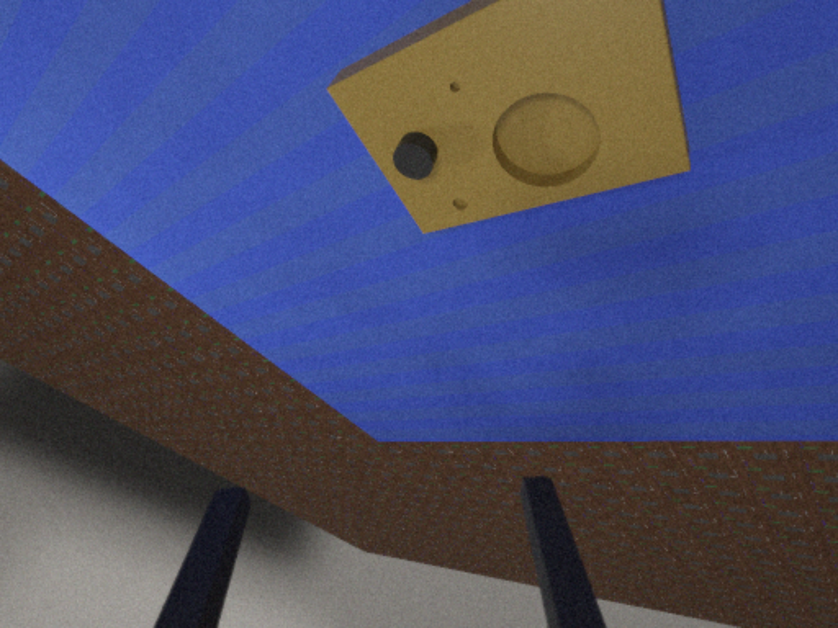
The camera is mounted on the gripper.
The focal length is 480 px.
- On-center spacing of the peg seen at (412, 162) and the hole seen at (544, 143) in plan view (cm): 6.1
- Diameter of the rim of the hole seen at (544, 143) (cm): 4.8
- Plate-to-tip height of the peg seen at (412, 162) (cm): 1.0
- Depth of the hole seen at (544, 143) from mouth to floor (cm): 1.0
